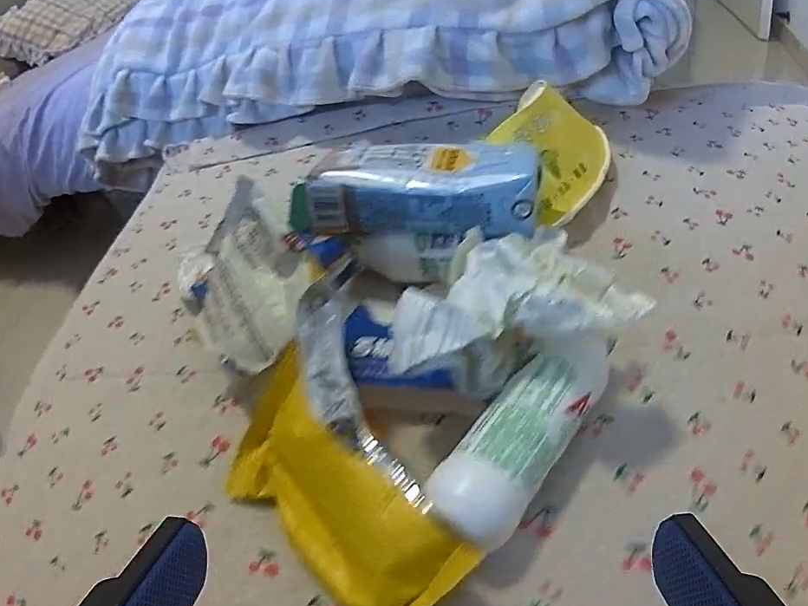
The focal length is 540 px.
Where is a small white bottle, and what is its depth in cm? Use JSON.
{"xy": [479, 491], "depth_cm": 17.9}
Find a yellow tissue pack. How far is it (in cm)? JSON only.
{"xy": [387, 562], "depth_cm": 17.0}
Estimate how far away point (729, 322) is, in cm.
25.2
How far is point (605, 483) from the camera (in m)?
0.21
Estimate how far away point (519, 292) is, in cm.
19.1
